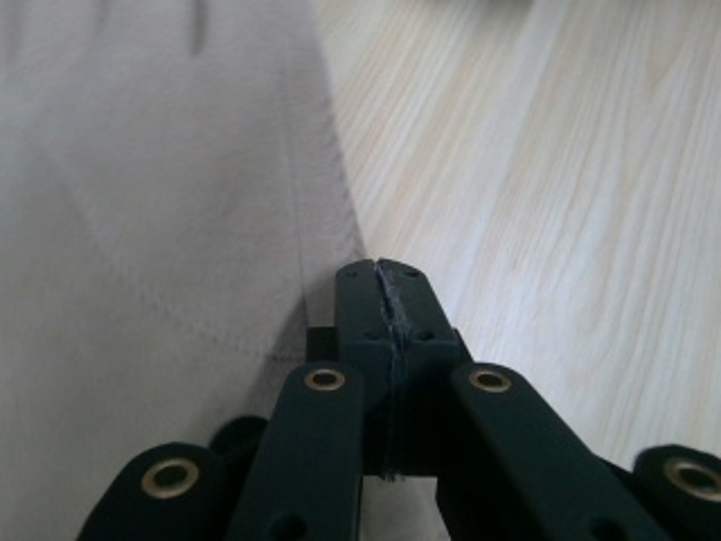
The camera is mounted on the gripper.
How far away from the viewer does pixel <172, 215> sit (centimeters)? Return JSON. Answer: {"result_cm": 12.6}
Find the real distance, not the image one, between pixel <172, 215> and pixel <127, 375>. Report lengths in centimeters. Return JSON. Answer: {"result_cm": 4.2}
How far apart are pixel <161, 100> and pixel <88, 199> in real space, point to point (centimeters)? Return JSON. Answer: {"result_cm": 3.7}
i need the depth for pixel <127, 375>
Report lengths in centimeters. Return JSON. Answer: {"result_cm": 11.0}
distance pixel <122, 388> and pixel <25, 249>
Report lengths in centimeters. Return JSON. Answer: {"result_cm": 4.3}
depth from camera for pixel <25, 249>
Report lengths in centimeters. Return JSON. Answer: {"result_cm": 11.4}
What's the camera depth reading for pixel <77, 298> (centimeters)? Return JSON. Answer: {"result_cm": 11.3}
